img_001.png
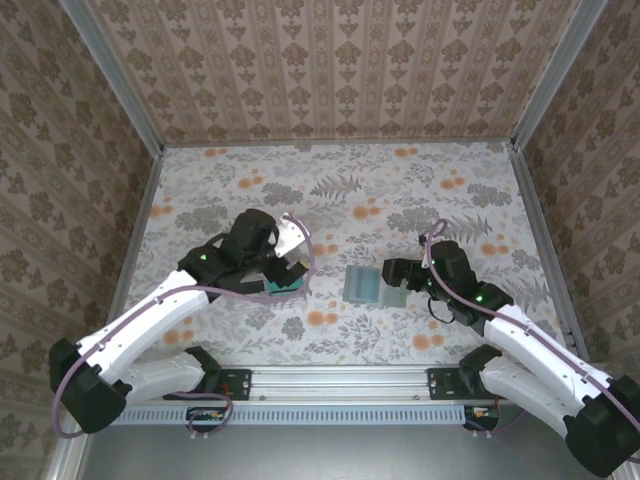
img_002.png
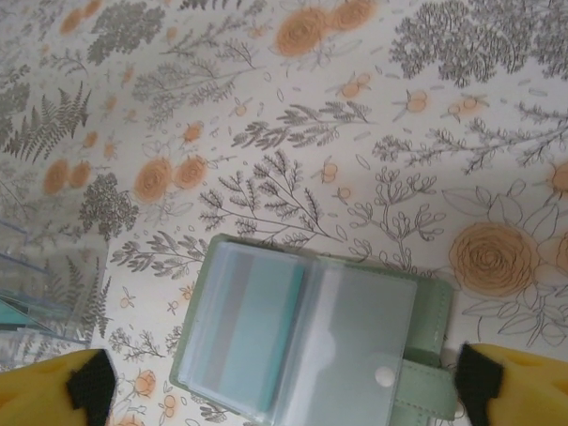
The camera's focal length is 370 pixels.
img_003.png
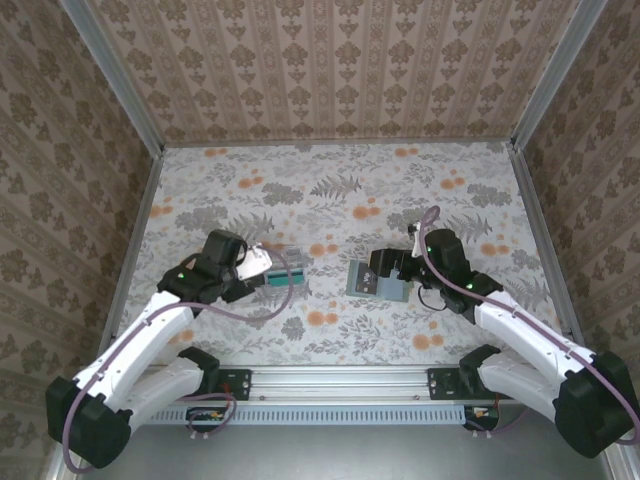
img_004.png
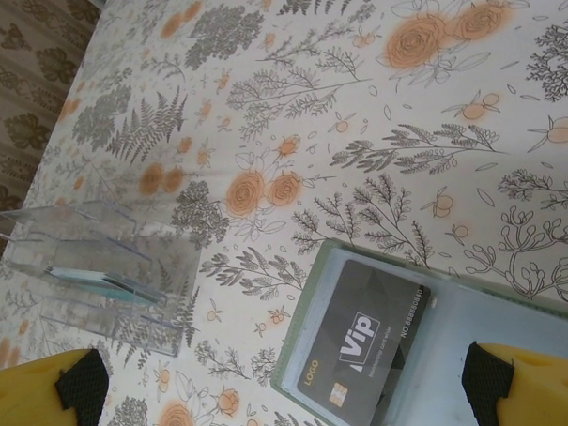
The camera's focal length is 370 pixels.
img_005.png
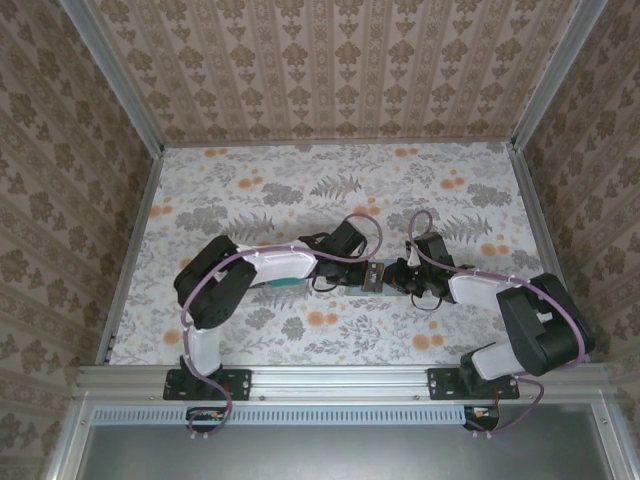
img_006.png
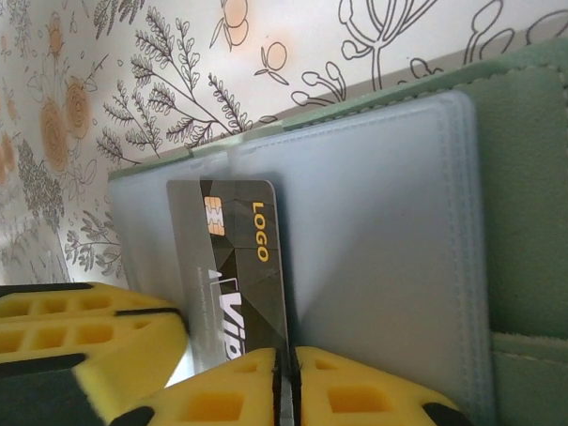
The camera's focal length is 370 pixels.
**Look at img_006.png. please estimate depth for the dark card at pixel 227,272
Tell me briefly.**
Looks like 105 millimeters.

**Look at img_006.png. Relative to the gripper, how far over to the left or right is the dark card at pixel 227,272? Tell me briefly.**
Close to 16 millimeters left.

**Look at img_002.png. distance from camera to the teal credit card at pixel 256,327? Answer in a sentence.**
The teal credit card at pixel 256,327 sits about 220 millimeters away.

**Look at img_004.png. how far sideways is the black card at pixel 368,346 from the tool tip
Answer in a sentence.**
I'd say 48 millimeters right.

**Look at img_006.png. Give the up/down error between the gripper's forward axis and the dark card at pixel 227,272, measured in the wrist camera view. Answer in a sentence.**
Go 15 millimeters up.

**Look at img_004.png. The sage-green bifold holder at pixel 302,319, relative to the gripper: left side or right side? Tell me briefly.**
Right, judging by the image.

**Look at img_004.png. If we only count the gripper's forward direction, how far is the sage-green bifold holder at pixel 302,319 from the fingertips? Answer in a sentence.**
The sage-green bifold holder at pixel 302,319 is 117 millimeters ahead.

